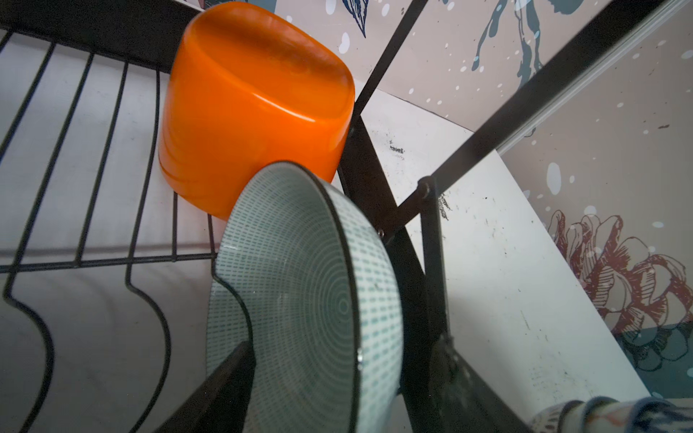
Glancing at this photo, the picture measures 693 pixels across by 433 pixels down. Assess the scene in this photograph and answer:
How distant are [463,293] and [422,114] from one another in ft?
1.064

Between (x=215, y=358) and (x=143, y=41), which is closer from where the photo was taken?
(x=215, y=358)

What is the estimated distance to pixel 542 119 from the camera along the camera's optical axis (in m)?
0.552

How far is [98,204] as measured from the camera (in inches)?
5.38

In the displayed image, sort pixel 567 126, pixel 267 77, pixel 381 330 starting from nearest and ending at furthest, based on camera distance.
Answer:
pixel 381 330
pixel 267 77
pixel 567 126

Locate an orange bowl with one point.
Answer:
(255, 112)

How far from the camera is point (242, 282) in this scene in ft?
0.442

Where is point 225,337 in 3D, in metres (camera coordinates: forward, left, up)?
(0.128, 0.063, -0.061)

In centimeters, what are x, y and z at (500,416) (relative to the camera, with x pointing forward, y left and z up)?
(6.1, -3.9, -4.8)

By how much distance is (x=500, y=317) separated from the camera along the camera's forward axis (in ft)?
0.873

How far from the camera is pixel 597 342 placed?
33.9 centimetres

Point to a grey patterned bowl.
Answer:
(307, 300)

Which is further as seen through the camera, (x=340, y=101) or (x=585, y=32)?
(x=340, y=101)

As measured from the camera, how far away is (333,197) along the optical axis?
0.080 meters

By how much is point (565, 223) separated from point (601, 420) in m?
0.483

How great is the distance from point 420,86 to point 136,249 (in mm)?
509

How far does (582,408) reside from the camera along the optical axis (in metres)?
0.148

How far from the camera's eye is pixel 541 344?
0.276m

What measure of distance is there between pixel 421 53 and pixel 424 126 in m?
0.124
